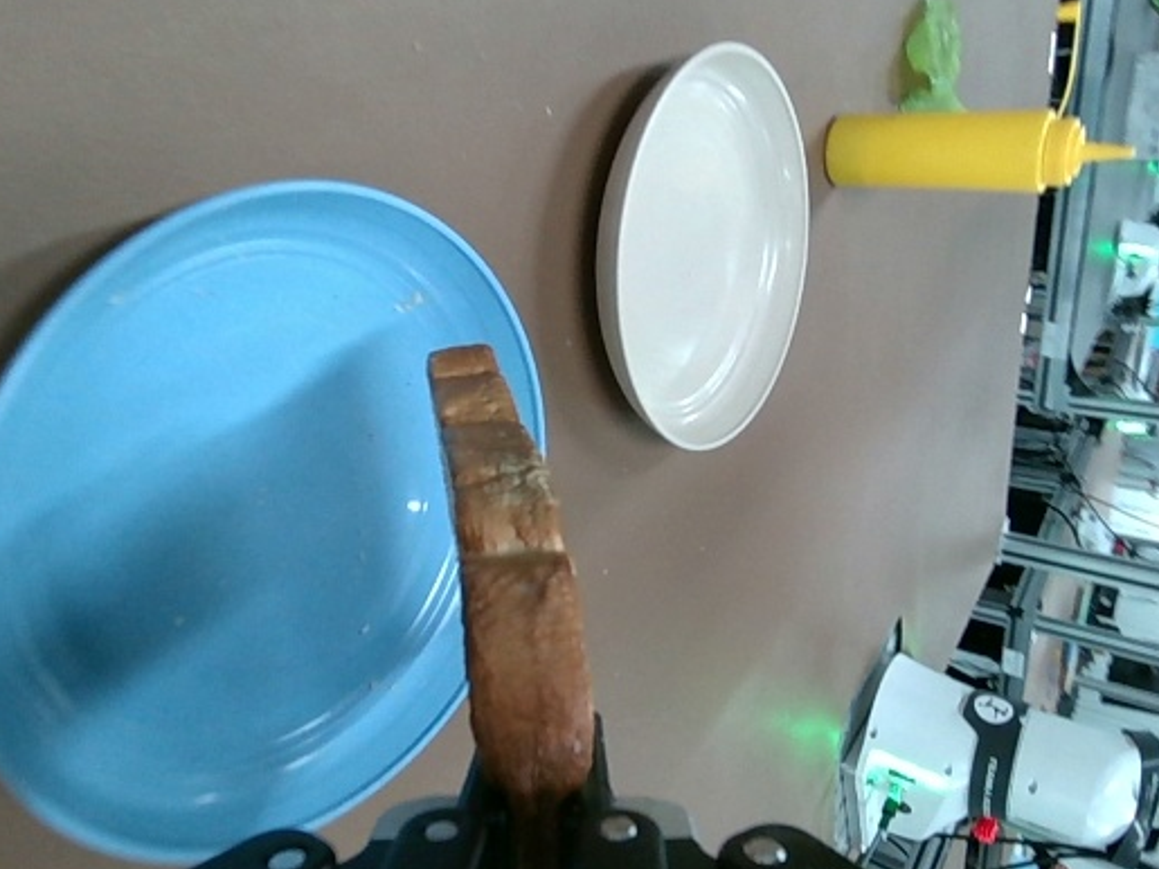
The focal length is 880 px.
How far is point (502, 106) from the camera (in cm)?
33.6
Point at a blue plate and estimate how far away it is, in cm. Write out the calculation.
Position in the image: (203, 617)
Endpoints: (129, 856), (333, 183)
Apparent span = sqrt((333 - 129)**2 + (856 - 183)**2) = 703 px
Actual span ~ 19.0 cm
Distance from the camera = focal length * actual span / apparent span = 880 * 19.0 / 703 = 23.8 cm
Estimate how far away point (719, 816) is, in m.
0.643
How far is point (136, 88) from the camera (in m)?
0.224
